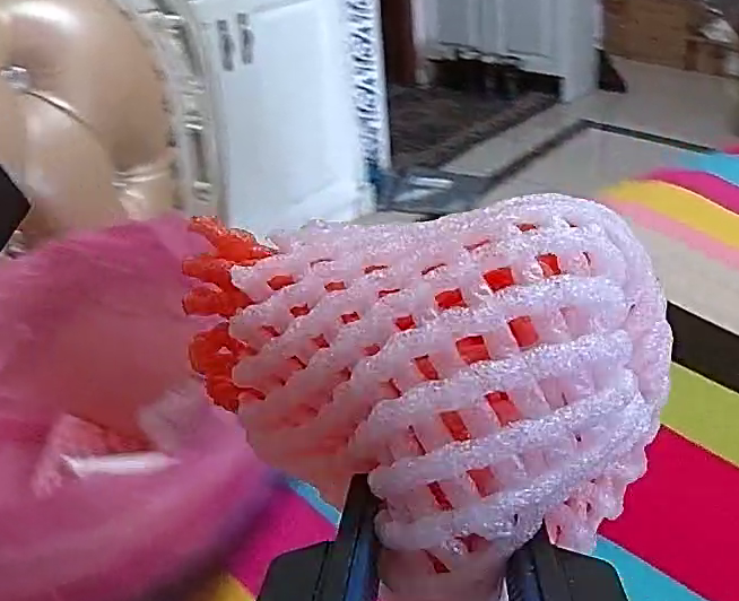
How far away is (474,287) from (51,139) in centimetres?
48.9

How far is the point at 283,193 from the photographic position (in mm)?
1919

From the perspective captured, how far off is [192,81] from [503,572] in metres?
0.64

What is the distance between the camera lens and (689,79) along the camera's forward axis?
3328mm

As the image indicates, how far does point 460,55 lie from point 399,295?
342.1cm

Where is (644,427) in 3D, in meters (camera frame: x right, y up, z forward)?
(0.045, -0.021, 0.108)

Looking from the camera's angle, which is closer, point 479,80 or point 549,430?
point 549,430

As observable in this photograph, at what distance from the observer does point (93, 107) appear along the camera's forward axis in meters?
0.54

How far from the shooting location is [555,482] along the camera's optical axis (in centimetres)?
10.0

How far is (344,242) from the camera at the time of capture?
0.13m

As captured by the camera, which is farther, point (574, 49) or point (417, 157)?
point (574, 49)

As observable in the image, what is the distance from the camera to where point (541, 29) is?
2.96 m

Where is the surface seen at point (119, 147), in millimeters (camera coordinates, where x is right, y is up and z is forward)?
(-216, 131, 563)

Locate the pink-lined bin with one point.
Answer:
[61,476]

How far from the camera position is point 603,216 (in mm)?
111

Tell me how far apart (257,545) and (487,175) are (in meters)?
2.26

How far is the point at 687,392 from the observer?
0.29 meters

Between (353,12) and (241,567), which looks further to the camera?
(353,12)
